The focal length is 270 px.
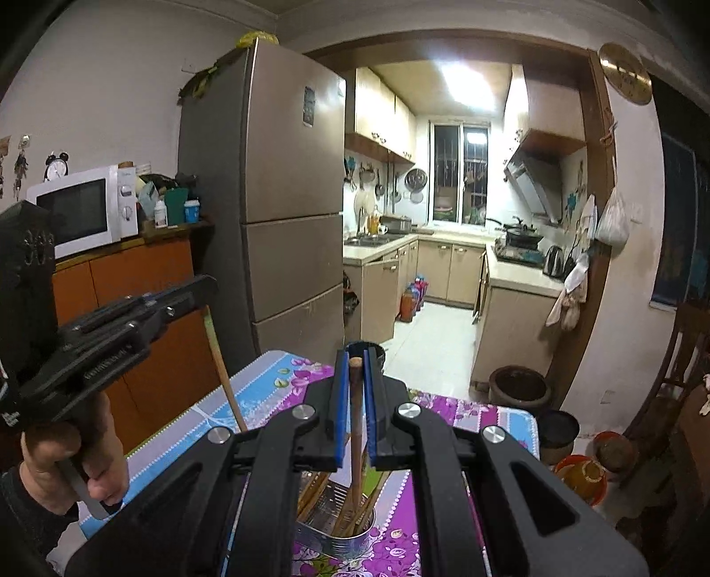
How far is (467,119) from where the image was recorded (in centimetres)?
265.9

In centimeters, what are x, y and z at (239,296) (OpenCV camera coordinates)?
(-42.2, 1.1, 92.7)

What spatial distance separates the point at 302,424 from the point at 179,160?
1.411 meters

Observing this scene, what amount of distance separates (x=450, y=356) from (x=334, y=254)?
1.378 m

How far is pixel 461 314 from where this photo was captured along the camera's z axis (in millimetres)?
2850

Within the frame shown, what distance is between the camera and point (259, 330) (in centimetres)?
93.1

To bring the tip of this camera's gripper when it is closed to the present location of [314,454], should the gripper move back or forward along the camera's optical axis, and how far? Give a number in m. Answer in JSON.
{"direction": "back", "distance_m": 0.066}

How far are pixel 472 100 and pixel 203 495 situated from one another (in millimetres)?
3158

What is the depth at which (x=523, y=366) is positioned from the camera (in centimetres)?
144.2

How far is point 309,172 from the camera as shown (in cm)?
98.8

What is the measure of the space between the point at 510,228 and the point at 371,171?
1625 millimetres

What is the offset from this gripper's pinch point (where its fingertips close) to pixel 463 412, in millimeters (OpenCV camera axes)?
(246, 238, 425)

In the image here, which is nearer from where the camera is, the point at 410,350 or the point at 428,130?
the point at 410,350

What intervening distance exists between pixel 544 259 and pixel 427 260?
4.763ft

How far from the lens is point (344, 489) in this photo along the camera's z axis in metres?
0.270

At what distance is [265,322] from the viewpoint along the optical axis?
3.113ft

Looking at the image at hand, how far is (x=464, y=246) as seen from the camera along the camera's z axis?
2754mm

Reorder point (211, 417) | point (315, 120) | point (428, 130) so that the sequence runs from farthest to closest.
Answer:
point (428, 130) > point (315, 120) > point (211, 417)

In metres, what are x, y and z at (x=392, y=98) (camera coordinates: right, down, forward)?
(0.355, -1.889, 2.131)

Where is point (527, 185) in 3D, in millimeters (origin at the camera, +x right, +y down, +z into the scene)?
(1463, -923, 1861)

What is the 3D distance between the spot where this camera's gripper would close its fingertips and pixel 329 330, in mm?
1213

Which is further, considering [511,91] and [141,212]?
[511,91]

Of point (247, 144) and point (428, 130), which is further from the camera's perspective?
point (428, 130)

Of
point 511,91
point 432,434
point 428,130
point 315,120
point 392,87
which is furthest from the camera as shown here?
point 428,130

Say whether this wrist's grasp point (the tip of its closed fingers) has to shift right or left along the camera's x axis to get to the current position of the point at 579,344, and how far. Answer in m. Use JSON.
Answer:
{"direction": "right", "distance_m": 1.136}

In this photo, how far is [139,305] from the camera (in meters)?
0.143

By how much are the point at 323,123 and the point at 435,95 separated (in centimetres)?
197.3
